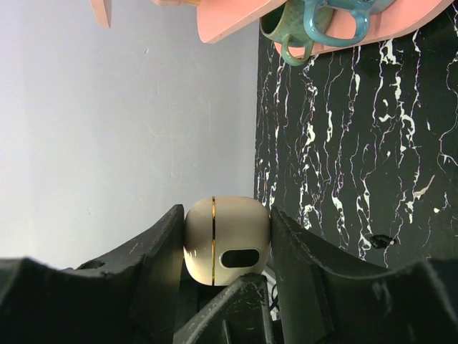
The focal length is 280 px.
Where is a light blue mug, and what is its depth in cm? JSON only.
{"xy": [361, 12], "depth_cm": 32.6}
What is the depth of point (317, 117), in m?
0.503
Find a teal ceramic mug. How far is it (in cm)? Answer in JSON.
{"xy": [282, 25], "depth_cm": 40.0}
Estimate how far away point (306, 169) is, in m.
0.534
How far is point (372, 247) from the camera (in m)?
0.391
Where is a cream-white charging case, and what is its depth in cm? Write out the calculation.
Pixel: (226, 227)
Edge pixels: (226, 196), (226, 284)
Apparent size = 284 - 196 = 88 px
Physical size ≈ 4.5 cm
Depth = focal length * physical size / apparent size = 280 * 4.5 / 88 = 14.3 cm
